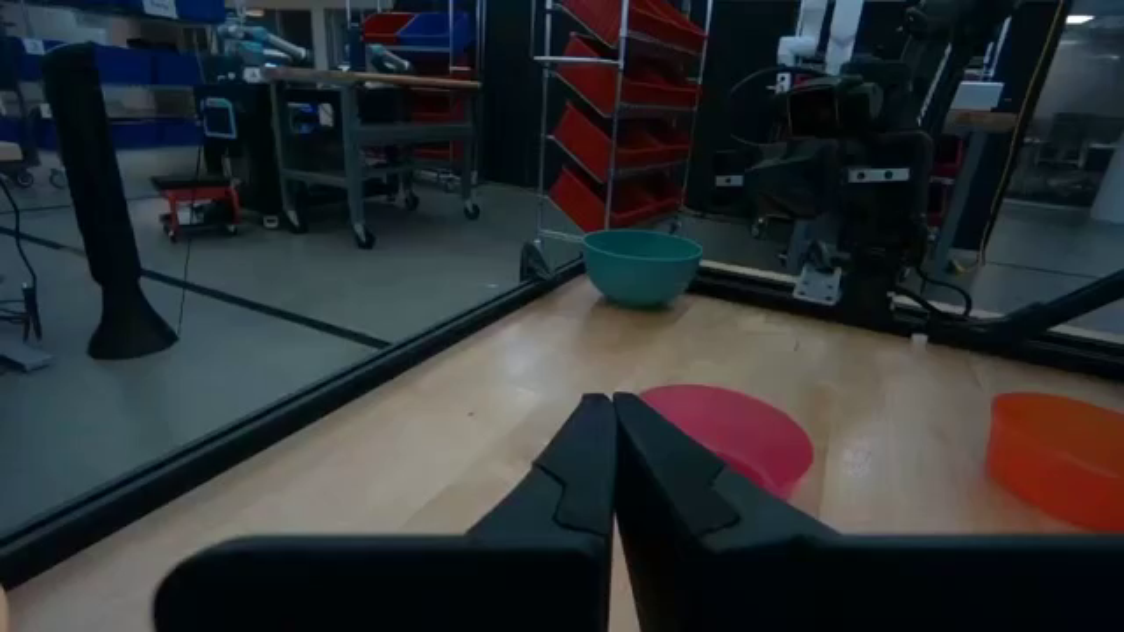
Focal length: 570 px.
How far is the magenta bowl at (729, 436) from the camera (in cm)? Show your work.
Physical span ~ 10.7 cm
Edge pixels: (675, 385), (805, 471)
Span in pixels = sqrt((805 - 675)**2 + (471 - 385)**2) = 156 px
Depth = focal length * physical span / span in pixels = 570 * 10.7 / 156 = 39.1 cm
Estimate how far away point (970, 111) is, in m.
2.212
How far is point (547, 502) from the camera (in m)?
0.065
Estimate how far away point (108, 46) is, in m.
3.831
